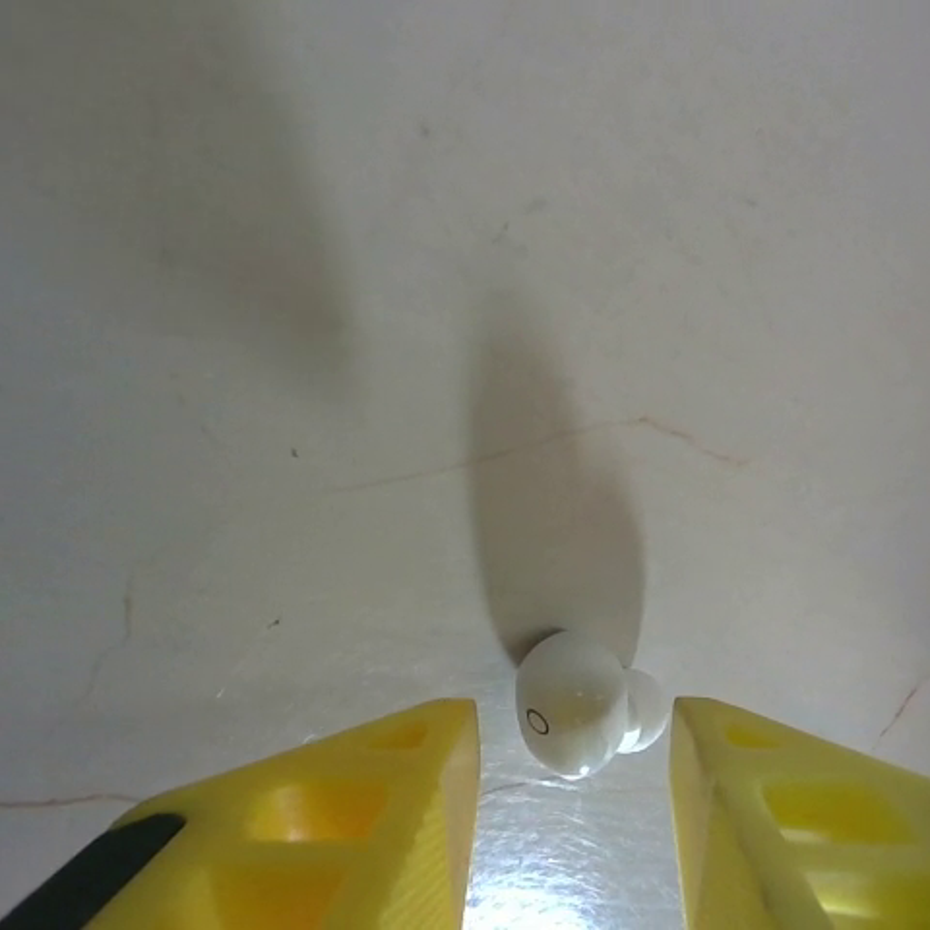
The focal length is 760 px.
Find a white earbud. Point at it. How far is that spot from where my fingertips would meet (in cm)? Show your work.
Where the fingertips would meet: at (576, 737), depth ~ 9.4 cm
White earbud: at (589, 708), depth ~ 10.1 cm
Ahead = object depth - fingertip depth = 10.1 - 9.4 = 0.7 cm
Right of the fingertips ~ 0.2 cm
Down from the fingertips ~ -0.1 cm
Straight-line distance = sqrt(ahead**2 + right**2 + down**2) = sqrt(0.7**2 + 0.2**2 + (-0.1)**2) = 0.7 cm
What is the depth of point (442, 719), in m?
0.083
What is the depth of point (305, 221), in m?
0.071
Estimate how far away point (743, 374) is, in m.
0.100
